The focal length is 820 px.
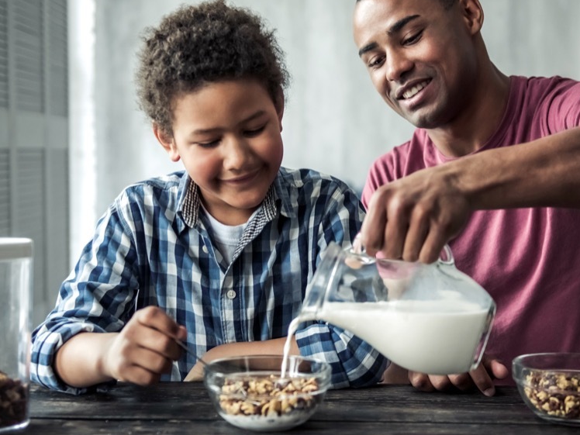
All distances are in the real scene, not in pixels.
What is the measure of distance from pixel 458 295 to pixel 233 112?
0.53 m

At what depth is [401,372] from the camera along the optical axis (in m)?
1.47

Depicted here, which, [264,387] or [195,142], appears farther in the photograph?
[195,142]

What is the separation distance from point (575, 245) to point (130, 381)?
938mm

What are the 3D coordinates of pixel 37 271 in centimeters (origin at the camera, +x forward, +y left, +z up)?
(345, 105, -22)

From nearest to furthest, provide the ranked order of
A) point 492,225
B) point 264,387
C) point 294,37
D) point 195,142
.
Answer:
point 264,387, point 195,142, point 492,225, point 294,37

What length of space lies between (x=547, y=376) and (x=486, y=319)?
0.14m

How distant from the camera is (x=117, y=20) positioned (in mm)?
4863

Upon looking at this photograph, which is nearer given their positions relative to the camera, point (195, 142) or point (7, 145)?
point (195, 142)

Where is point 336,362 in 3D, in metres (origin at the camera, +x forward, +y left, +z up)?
(1.22, -0.07, -0.21)

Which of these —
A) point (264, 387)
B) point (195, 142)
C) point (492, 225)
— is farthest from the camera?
point (492, 225)

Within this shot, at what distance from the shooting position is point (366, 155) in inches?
190

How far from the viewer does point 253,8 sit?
15.7ft

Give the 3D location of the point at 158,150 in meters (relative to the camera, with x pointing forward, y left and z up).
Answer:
(4.91, 0.78, 0.40)

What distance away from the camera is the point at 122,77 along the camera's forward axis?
4.89 m

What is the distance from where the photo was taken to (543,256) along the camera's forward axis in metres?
1.60

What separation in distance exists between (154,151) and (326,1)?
1341 millimetres

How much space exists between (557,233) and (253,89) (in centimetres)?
68

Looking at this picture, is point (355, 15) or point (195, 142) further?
point (355, 15)

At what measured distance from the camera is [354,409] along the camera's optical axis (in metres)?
1.08

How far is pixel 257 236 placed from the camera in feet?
4.76

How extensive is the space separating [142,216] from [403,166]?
0.62 m

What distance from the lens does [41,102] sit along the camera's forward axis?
3.46 m
